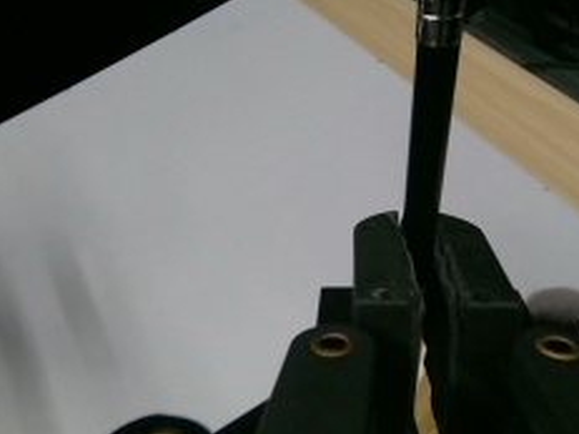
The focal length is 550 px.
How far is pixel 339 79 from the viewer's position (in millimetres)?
496

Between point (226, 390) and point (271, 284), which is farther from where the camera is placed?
point (271, 284)

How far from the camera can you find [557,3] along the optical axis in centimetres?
136.5

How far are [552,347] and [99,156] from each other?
499mm

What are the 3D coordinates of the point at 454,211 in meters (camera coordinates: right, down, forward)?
(0.120, -0.004, 0.383)

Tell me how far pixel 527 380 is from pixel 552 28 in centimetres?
160.4

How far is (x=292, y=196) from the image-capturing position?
43.2cm

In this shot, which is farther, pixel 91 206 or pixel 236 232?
pixel 91 206

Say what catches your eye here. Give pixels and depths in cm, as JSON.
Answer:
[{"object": "pen", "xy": [432, 141], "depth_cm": 8.5}]

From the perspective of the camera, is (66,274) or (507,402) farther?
(66,274)

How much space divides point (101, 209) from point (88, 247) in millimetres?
37

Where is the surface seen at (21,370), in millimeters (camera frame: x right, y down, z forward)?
(-187, 108, 409)

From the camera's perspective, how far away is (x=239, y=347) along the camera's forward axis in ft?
1.212

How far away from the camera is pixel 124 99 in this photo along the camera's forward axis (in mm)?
559

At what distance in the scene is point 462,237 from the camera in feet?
0.309

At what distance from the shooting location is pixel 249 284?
1.299 feet

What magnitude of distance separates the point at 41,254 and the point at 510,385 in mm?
460

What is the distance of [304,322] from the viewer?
1.202ft
